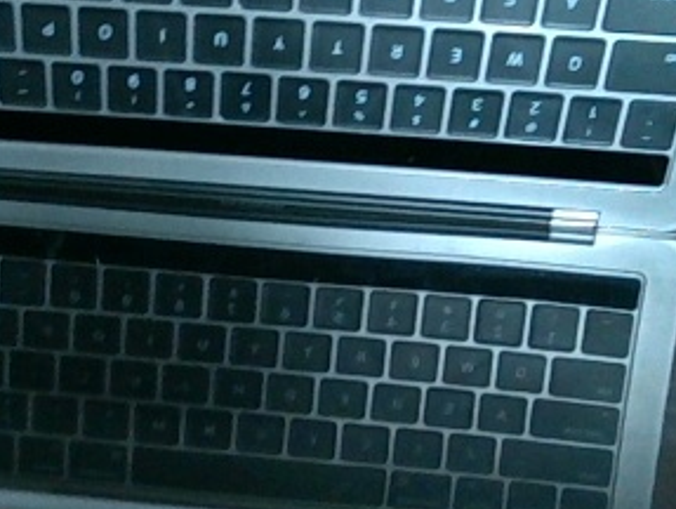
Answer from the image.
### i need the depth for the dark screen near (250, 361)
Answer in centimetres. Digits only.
25.6

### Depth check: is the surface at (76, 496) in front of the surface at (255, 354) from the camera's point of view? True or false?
true

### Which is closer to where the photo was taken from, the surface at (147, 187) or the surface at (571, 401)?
surface at (571, 401)

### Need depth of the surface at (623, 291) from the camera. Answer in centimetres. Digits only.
30.8

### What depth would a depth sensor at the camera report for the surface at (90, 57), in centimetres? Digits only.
29.5

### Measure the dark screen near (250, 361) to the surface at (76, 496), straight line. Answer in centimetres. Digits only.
7.6

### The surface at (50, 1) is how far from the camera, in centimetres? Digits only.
28.8

